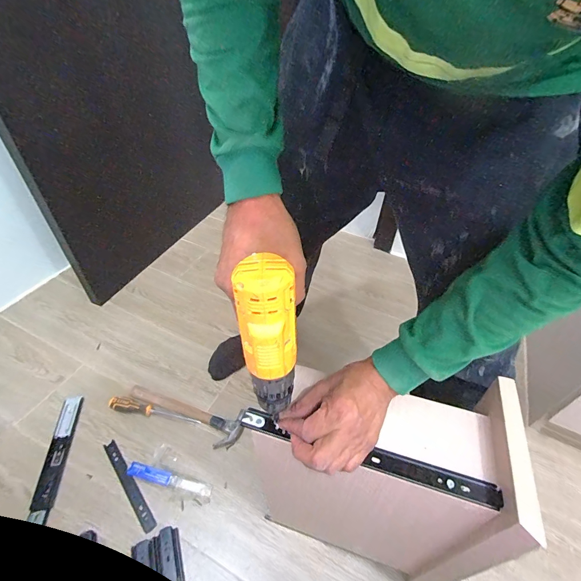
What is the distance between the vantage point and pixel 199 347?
0.983 m

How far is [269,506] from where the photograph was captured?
2.273 ft

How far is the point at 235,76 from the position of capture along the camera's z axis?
296 millimetres

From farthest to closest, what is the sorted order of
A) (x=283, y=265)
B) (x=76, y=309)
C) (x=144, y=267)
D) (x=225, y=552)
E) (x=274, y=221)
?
(x=144, y=267) → (x=76, y=309) → (x=225, y=552) → (x=274, y=221) → (x=283, y=265)

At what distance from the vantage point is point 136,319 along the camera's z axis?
3.440 feet

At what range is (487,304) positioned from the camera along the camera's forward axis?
337 mm

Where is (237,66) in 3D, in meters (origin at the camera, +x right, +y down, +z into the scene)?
(-0.047, -0.201, 0.294)

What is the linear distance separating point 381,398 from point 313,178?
35.6 centimetres

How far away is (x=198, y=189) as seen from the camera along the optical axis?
4.429ft

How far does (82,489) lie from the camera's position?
70.3 cm

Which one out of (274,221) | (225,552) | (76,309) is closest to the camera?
(274,221)

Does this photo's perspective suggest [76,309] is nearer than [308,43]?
No

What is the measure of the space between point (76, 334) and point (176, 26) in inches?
39.36

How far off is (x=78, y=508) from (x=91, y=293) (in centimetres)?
62.8

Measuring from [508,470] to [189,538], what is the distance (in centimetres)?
61.0

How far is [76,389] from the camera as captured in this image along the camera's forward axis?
866 mm

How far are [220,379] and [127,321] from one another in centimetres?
38.2

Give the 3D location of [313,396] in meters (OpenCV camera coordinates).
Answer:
(0.028, 0.129, 0.398)

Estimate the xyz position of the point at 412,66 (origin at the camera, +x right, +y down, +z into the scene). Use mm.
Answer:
(125, -231, 338)

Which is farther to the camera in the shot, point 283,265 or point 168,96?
point 168,96

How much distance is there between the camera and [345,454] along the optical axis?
347 mm

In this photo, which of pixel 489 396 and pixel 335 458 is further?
pixel 489 396

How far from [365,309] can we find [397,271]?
19.8cm
